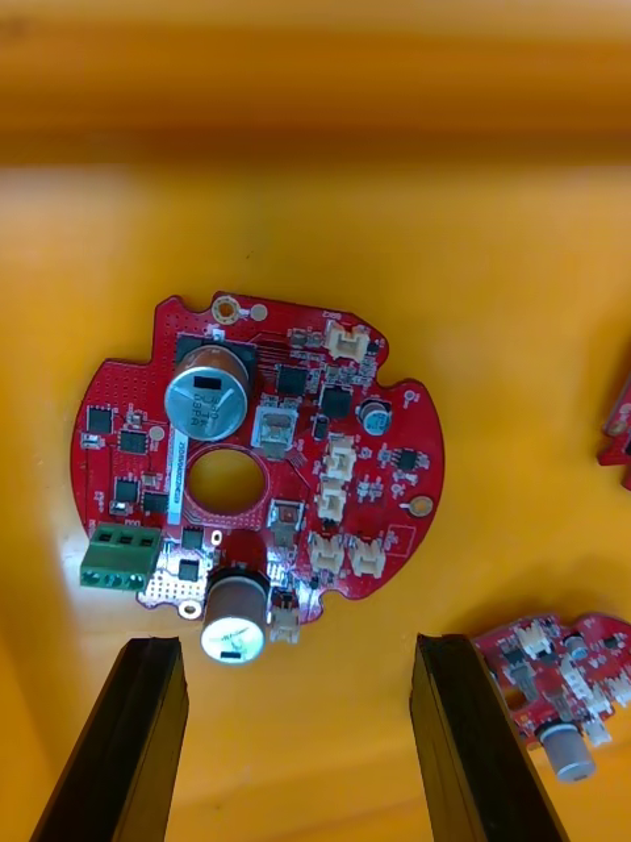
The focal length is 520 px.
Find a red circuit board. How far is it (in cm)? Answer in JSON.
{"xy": [377, 495], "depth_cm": 13.1}
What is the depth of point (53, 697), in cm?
15.7
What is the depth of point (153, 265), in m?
0.109
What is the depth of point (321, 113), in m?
0.104
